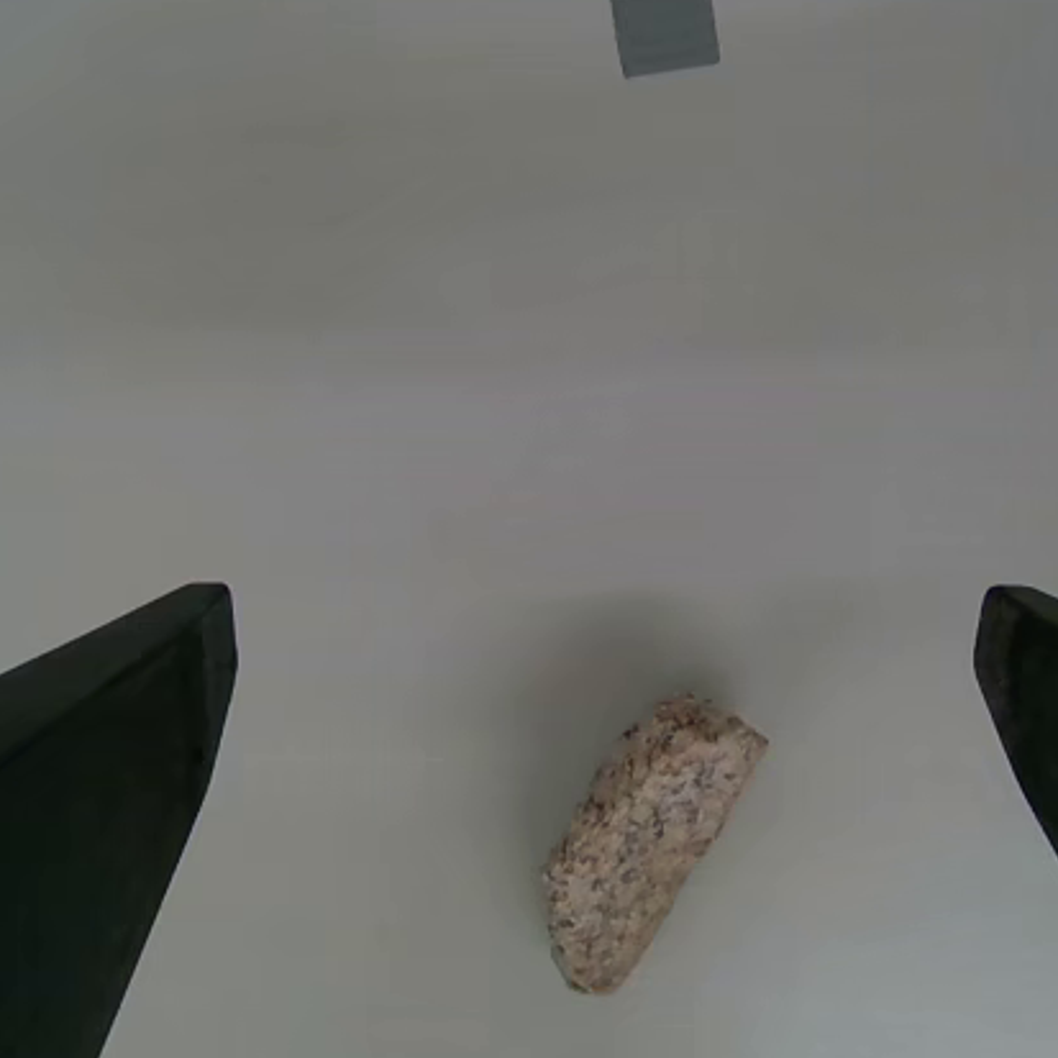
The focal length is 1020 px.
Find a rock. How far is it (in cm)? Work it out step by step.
Pixel: (662, 797)
Endpoints: (557, 962), (717, 709)
Size in pixels = sqrt((717 - 557)^2 + (962 - 709)^2) = 299 px
Real size: about 5.9 cm
Depth = focal length * real size / size in pixels = 1020 * 5.9 / 299 = 20.1 cm
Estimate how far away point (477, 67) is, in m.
0.241
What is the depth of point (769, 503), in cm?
22.7
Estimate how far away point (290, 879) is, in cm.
23.3
